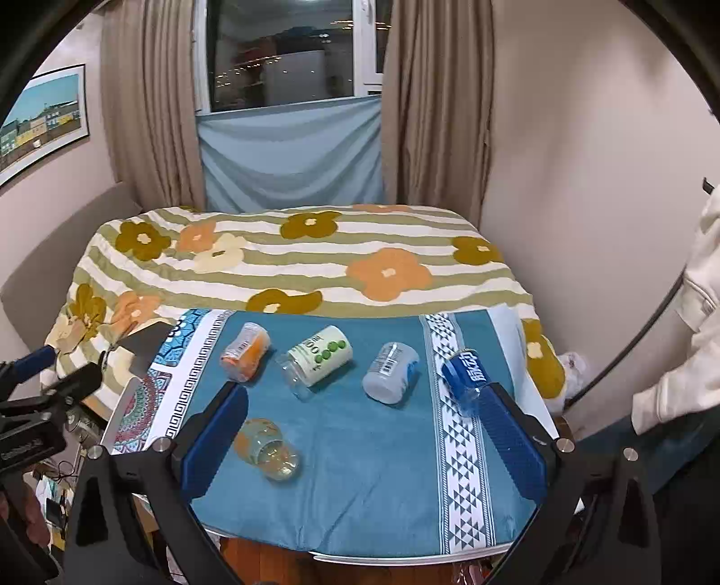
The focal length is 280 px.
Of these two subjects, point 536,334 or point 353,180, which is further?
point 353,180

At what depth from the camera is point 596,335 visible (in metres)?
0.624

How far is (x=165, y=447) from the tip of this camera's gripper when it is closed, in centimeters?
9.2

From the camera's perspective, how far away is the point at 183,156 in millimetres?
1177

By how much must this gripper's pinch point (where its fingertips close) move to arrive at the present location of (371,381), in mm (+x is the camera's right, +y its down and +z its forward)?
(13, 65, 245)

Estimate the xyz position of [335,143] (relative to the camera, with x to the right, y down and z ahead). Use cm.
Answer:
(-14.4, -92.3, 135.8)

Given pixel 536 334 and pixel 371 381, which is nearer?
pixel 371 381

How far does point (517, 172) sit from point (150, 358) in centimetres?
149.7

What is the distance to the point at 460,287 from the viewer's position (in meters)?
0.855

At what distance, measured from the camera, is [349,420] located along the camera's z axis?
375 mm

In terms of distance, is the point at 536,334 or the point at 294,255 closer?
the point at 536,334

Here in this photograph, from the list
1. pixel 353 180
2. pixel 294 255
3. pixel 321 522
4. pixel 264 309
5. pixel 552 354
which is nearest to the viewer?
pixel 321 522

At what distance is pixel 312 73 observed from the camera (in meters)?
1.098

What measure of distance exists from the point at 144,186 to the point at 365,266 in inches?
58.02

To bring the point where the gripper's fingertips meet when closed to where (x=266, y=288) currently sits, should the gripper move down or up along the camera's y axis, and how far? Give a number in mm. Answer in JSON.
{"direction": "up", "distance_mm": 101}

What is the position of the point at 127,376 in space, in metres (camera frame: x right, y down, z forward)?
(-0.725, 0.212, 0.610)

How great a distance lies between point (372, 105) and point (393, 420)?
4.968 feet

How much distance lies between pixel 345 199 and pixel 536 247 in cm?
111.1

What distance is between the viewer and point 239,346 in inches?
15.81

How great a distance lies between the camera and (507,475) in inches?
11.58

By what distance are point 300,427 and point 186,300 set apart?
769 millimetres

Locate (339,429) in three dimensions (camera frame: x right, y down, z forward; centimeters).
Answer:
(-3.1, 17.2, 36.5)

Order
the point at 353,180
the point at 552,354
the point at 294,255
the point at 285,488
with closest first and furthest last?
the point at 285,488 < the point at 552,354 < the point at 294,255 < the point at 353,180

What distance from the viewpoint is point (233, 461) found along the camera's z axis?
31.8 cm

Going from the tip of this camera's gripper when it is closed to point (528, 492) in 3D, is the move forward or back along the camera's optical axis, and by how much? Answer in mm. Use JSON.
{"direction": "back", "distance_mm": 69}

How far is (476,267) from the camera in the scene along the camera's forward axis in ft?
3.060

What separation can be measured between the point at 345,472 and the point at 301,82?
169.5 cm
